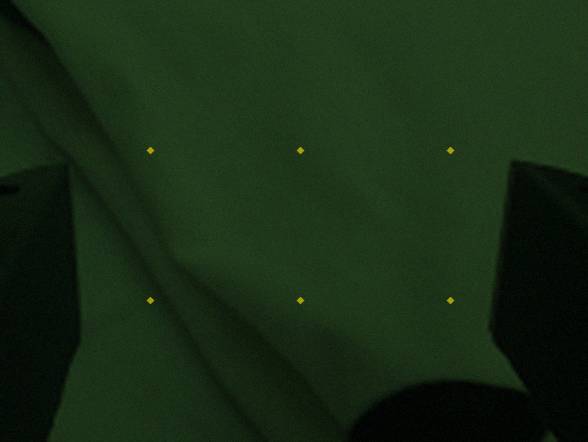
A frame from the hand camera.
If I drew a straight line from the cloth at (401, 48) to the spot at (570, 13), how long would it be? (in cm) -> roughly 7.4 centimetres
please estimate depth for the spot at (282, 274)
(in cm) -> roughly 15.4 centimetres
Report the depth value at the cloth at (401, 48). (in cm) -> roughly 21.7 centimetres
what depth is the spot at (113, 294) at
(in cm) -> roughly 15.2 centimetres
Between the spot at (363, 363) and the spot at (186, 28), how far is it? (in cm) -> roughly 9.4 centimetres
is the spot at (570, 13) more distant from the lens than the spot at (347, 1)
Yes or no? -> yes
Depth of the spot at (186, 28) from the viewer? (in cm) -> roughly 19.2 centimetres
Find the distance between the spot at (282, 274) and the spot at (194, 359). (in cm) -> roughly 2.2 centimetres
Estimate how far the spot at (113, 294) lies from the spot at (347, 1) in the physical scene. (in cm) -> roughly 11.2 centimetres
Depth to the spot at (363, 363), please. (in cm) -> roughly 13.9 centimetres
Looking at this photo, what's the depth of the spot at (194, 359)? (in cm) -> roughly 14.8 centimetres
